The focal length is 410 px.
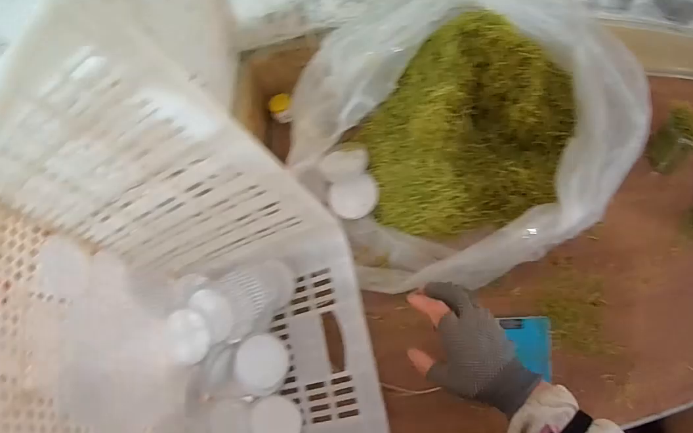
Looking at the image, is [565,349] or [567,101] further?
[567,101]

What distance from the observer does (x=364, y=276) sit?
62.1cm

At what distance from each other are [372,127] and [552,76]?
352mm

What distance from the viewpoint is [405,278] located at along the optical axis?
1.976 feet

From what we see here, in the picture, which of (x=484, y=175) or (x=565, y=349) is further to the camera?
(x=484, y=175)

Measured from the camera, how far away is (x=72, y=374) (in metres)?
0.380

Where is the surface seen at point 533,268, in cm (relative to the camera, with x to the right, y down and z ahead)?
(30.1, 7.8, 59.7)

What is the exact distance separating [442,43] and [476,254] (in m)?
0.345

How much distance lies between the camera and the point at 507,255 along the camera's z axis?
1.827 ft

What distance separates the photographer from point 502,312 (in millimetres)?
585

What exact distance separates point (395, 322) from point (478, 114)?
1.228ft

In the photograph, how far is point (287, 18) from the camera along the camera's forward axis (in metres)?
0.651

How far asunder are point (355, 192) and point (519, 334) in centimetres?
34.9

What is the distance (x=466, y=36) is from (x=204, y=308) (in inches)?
22.88

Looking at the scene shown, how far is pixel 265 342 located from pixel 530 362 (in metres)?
0.406

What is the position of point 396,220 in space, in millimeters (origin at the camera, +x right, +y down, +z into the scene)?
(83, 7, 671)

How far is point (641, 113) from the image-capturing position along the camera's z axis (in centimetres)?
52.6

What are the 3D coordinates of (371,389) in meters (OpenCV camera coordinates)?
(0.035, 0.244, 0.534)

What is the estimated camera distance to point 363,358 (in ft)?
1.824

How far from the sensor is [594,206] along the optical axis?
1.821ft
